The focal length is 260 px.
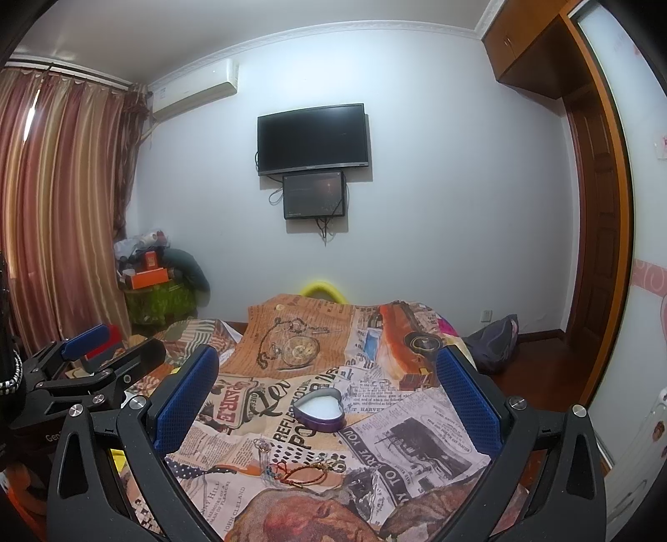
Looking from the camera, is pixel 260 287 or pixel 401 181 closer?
pixel 401 181

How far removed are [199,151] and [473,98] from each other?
2076mm

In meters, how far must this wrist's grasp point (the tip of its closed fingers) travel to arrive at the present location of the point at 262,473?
0.312

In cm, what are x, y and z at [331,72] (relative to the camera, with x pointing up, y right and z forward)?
(140.9, 4.9, 138.4)

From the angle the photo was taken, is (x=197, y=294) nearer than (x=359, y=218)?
No

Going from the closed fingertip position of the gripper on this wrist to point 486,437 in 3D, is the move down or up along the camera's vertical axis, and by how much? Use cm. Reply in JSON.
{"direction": "down", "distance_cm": 2.1}

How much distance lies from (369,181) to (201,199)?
122.8cm

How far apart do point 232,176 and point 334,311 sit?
1264mm

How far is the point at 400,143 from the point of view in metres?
1.436

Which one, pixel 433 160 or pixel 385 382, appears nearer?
pixel 385 382

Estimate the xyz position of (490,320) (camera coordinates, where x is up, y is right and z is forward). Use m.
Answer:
(-0.331, 1.216, 1.589)

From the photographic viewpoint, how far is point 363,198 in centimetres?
155.8

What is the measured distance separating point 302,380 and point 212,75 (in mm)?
2110

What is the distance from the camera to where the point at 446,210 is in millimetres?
1483

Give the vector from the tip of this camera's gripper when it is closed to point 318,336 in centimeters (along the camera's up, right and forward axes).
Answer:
(-17.0, -2.1, 73.1)

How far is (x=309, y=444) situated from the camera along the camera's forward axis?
1.225 feet

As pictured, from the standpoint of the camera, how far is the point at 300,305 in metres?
1.016

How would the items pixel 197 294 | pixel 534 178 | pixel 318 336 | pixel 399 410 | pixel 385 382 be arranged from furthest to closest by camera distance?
pixel 197 294
pixel 534 178
pixel 318 336
pixel 385 382
pixel 399 410

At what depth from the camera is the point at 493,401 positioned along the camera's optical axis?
0.230ft

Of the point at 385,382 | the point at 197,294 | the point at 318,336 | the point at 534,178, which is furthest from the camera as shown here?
the point at 197,294

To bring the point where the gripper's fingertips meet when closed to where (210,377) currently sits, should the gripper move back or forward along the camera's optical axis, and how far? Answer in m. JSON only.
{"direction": "back", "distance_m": 0.028}

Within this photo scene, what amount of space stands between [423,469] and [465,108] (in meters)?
1.923

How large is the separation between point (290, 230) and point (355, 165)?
1.951 ft

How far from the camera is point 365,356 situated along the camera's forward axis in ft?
2.483

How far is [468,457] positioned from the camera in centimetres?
27.9

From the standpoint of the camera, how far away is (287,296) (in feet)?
3.608

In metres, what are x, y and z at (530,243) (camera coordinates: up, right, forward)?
(0.229, 1.472, 1.404)
